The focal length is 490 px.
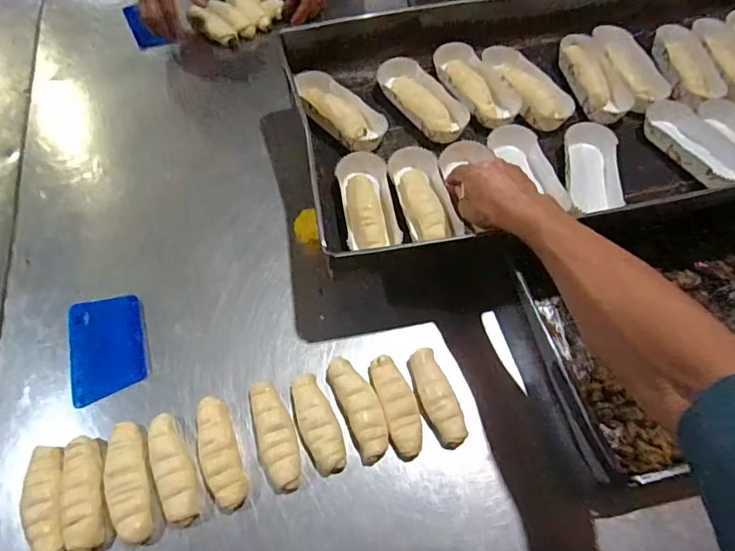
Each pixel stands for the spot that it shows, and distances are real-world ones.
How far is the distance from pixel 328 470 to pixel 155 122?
0.603 metres

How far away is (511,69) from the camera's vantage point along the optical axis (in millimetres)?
727

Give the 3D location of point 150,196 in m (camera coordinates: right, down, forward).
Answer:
(-0.323, -0.117, 0.736)

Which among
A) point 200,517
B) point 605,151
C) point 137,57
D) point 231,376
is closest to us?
point 200,517

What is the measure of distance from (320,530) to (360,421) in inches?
4.65

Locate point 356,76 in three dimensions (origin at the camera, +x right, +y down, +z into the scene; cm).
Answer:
(-1.7, -30.1, 74.9)

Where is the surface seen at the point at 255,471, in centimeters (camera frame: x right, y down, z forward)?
(-12.4, 21.7, 54.9)

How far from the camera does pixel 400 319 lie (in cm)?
65.3

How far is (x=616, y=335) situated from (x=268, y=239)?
474 millimetres

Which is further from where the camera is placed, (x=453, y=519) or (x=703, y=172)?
(x=703, y=172)

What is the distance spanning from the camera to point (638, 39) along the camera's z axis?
0.805 m

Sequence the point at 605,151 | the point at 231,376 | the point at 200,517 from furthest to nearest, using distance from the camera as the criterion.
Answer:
the point at 605,151 > the point at 231,376 > the point at 200,517

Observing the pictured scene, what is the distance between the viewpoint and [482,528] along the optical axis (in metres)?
0.523

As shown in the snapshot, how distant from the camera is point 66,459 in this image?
54.1 centimetres

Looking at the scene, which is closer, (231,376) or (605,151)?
(231,376)

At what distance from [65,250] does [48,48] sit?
454 mm

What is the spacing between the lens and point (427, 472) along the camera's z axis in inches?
21.60

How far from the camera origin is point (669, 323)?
1.164ft

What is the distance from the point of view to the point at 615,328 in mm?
378

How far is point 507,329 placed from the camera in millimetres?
635

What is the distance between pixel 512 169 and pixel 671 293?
22.3cm

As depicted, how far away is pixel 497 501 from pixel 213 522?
0.305 metres
